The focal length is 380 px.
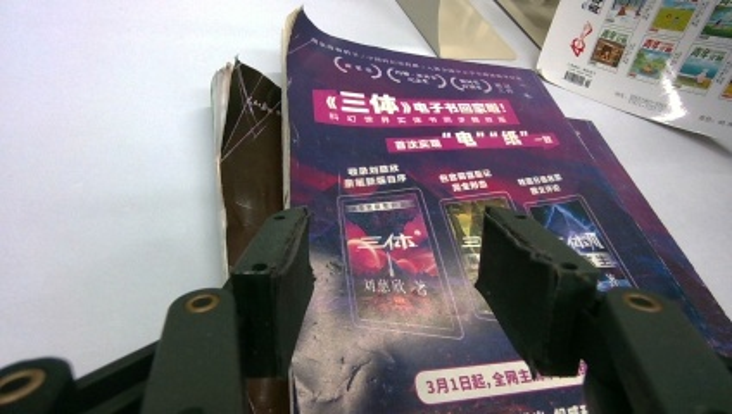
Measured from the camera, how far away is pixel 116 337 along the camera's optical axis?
13.2cm

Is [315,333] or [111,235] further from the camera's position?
[111,235]

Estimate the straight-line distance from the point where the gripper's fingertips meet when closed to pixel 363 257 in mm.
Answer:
41

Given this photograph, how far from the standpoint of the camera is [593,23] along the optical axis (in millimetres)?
317

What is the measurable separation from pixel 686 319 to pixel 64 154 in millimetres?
226

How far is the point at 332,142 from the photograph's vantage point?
18.2 cm

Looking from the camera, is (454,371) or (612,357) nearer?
(612,357)

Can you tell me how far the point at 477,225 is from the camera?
0.576 ft

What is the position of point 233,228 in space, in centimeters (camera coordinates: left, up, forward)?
(5.6, -0.9, 15.8)

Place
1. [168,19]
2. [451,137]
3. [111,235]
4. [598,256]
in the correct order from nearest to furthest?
[111,235] → [598,256] → [451,137] → [168,19]

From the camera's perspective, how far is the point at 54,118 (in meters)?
0.18

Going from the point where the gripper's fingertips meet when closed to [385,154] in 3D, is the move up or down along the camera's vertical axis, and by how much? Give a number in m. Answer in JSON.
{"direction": "up", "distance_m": 0.034}

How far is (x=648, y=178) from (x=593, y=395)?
26.7 cm

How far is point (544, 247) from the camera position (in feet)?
0.26

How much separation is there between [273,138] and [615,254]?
0.18 meters

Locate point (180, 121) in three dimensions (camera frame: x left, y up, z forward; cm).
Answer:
(10.0, 4.6, 20.0)

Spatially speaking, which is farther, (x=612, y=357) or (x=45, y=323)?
(x=45, y=323)

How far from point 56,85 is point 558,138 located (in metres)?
0.29

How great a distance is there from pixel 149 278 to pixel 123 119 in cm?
9.5

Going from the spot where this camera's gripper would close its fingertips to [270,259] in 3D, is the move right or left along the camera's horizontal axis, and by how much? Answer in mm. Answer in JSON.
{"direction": "left", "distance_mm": 29}

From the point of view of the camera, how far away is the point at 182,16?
260mm

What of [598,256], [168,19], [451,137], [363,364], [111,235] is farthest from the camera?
[168,19]

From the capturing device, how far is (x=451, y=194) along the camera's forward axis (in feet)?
0.60

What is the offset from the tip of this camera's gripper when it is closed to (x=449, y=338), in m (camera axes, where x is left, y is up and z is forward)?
(-0.022, -0.042, 0.026)

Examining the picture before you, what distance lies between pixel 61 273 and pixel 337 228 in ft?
0.35

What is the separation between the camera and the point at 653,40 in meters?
0.31

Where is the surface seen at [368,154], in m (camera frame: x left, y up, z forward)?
(-0.001, 0.026, 0.186)
